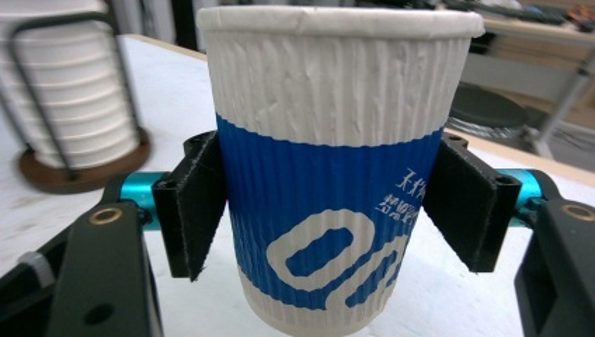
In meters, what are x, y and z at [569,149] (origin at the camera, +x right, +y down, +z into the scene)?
(1.528, -0.104, 1.704)

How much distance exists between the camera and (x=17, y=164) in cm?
25.3

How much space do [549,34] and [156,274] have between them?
4.480 feet

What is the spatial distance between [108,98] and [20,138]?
9.2 cm

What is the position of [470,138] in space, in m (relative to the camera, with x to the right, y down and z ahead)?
(0.211, -0.036, 0.370)

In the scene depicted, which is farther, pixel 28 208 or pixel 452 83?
pixel 28 208

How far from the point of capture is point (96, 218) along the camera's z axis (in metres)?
0.066

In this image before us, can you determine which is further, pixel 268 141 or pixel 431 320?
pixel 431 320

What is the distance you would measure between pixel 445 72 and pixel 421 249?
0.619ft

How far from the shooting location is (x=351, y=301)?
0.294 ft

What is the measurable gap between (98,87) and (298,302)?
0.761 feet

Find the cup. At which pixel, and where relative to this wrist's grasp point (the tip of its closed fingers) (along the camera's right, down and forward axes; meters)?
(337, 169), offset (0.000, -0.006, -0.046)

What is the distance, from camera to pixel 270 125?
0.064m

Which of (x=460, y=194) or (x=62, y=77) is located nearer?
(x=460, y=194)

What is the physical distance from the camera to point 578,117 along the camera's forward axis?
1.869m

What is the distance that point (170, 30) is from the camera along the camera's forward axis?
1.532 meters

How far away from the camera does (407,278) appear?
202mm

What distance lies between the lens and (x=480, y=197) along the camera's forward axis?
0.244 ft
